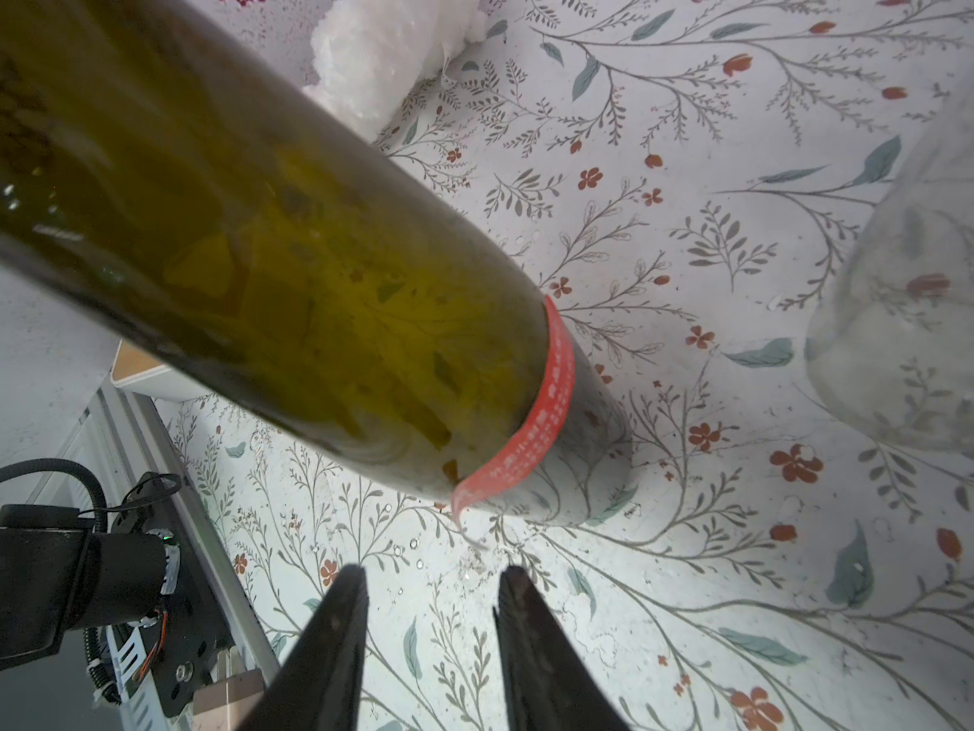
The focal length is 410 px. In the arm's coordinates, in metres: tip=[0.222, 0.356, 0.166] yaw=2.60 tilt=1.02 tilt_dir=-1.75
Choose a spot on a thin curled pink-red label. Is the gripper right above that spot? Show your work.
Thin curled pink-red label: pixel (511, 465)
Going straight down, the gripper lands at: (579, 583)
Offset right in the picture ≈ 0.015 m, ignoring height (the point only appears left of the landing spot because of the viewpoint)
Offset up in the picture ≈ 0.029 m
Picture right, in the arm's axes = (cos(yaw), sin(yaw)) = (cos(2.60), sin(2.60)) = (-0.857, 0.516)
Picture up, in the arm's axes = (-sin(yaw), cos(yaw)) = (-0.516, -0.857)
Move = offset right · picture right + offset up · picture up = 0.015 · (-0.857, 0.516) + 0.029 · (-0.516, -0.857) = (-0.028, -0.017) m
New position = tip + move = (0.222, 0.356) + (-0.028, -0.017) = (0.194, 0.339) m
Length of the move = √((-0.028)² + (-0.017)²) = 0.033 m
Lined up (within 0.02 m)? 0.033 ≥ 0.02, so no
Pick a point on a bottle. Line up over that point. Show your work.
Bottle: pixel (162, 156)
Going straight down, the gripper lands at: (579, 583)
Offset right in the picture ≈ -0.001 m
Offset up in the picture ≈ 0.054 m
Picture right, in the arm's axes = (cos(yaw), sin(yaw)) = (cos(2.60), sin(2.60)) = (-0.857, 0.516)
Picture up, in the arm's axes = (-sin(yaw), cos(yaw)) = (-0.516, -0.857)
Move = offset right · picture right + offset up · picture up = -0.001 · (-0.857, 0.516) + 0.054 · (-0.516, -0.857) = (-0.027, -0.047) m
New position = tip + move = (0.222, 0.356) + (-0.027, -0.047) = (0.195, 0.309) m
Length of the move = √((-0.027)² + (-0.047)²) = 0.054 m
Lined up before moving (within 0.02 m)? 0.054 ≥ 0.02, so no
